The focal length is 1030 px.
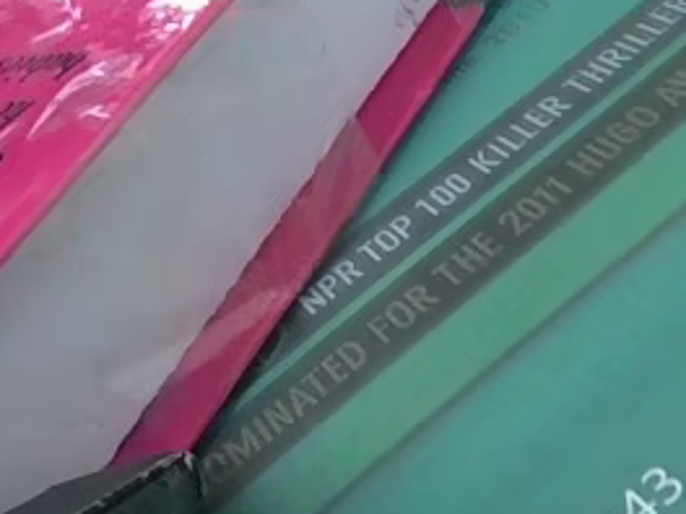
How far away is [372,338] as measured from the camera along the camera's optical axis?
0.380ft

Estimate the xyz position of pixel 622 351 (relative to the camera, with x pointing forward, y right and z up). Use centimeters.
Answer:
(9.7, 2.7, -0.9)

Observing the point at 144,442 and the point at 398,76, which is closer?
the point at 144,442

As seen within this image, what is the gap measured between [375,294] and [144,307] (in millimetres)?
27

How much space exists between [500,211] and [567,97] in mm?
20

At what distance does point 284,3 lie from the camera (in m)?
0.124

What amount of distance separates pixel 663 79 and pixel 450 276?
3.6 centimetres

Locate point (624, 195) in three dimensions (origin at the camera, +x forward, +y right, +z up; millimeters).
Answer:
(112, 31, 7)

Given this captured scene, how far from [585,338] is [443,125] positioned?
4.6cm

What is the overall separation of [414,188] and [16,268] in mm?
50

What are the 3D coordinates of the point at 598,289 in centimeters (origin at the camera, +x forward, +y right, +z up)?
(10.4, 2.7, -0.3)

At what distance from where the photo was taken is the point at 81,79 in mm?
120

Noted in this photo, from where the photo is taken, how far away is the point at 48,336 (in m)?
0.104

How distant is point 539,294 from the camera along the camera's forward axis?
10.8cm

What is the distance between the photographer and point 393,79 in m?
0.137

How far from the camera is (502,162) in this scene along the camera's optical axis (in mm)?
126

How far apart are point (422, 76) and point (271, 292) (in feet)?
0.128

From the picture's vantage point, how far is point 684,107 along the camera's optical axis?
11.7 cm

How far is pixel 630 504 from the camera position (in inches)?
3.34
